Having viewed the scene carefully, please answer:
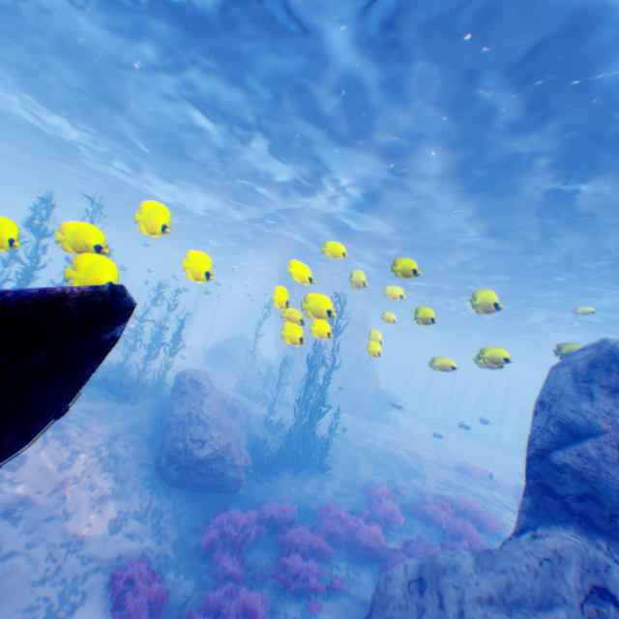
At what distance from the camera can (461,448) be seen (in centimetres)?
2914

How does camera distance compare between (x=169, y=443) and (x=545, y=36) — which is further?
(x=169, y=443)

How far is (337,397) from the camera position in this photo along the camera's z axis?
31.0 metres

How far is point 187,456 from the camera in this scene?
10.6 meters

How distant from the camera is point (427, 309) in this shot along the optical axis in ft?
20.8

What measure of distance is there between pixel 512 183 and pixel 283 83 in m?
9.21

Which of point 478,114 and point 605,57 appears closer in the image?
point 605,57

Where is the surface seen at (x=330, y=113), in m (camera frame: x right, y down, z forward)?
(0.76, -7.13, 11.27)

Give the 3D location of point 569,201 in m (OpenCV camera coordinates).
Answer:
(9.98, -4.15, 11.90)

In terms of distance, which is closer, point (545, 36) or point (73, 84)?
point (545, 36)

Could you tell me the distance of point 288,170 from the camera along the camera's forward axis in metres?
15.8

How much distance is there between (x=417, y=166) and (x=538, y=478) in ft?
36.8

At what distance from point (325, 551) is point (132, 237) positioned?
49378 millimetres

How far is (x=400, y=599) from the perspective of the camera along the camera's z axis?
583 centimetres

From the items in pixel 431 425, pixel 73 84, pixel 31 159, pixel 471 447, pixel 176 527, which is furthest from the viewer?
pixel 431 425

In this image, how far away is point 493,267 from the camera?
1934cm

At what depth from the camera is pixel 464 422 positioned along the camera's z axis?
16.0 metres

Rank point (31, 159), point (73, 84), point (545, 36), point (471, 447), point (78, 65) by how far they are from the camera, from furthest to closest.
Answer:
point (471, 447) > point (31, 159) > point (73, 84) > point (78, 65) > point (545, 36)

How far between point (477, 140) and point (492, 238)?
23.4 feet

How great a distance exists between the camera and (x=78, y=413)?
35.0 ft

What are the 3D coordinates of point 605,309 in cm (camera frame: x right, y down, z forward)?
(1938, -3, 2023)

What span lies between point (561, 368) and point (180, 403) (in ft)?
43.1

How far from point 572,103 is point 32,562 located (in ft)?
55.1
